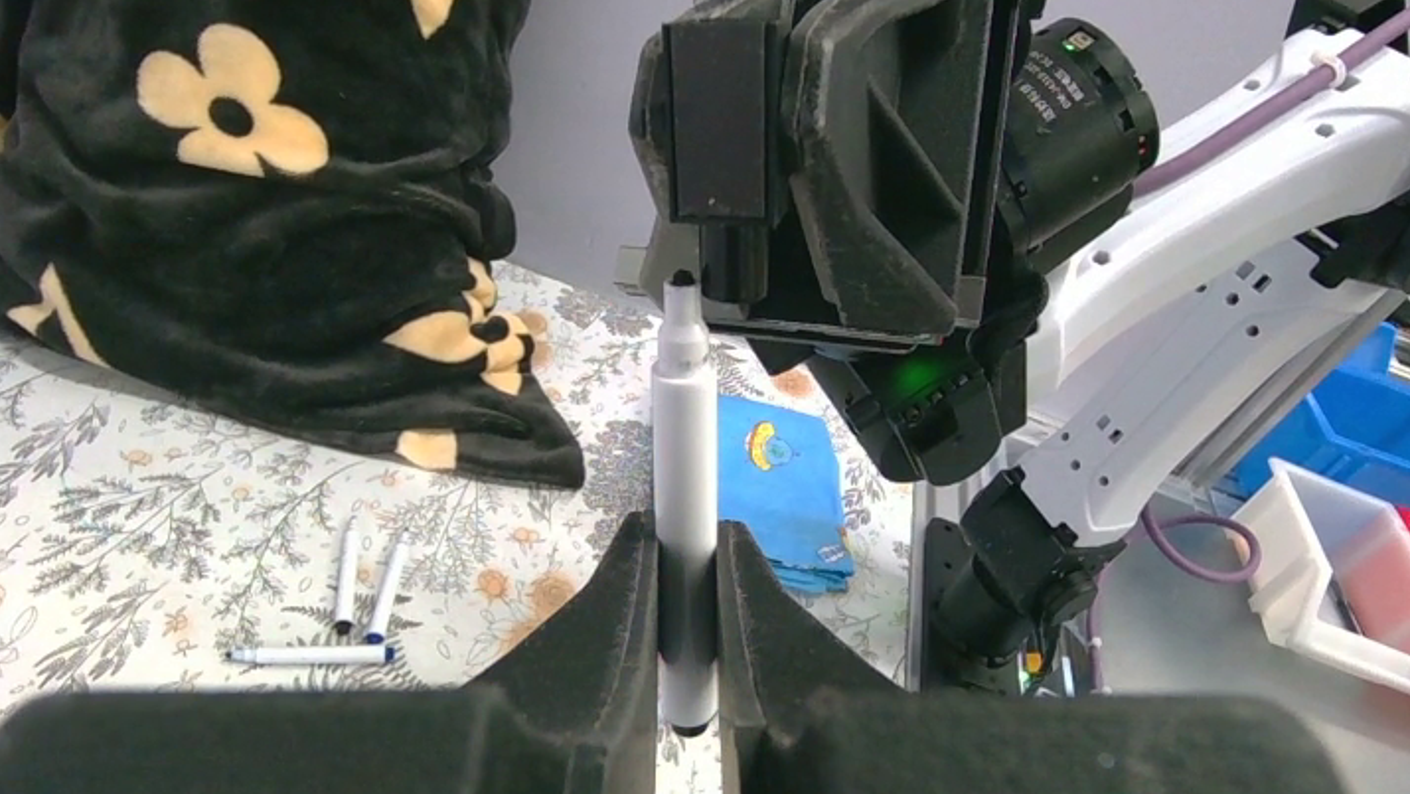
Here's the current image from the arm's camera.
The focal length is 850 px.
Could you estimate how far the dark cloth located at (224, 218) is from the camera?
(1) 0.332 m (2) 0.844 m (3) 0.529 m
(3)
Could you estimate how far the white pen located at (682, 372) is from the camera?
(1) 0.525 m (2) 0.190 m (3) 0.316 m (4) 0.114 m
(4)
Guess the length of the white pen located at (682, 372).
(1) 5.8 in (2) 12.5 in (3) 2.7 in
(3)
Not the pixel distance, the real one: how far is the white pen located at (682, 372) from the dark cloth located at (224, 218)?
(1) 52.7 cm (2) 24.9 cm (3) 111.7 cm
(1)
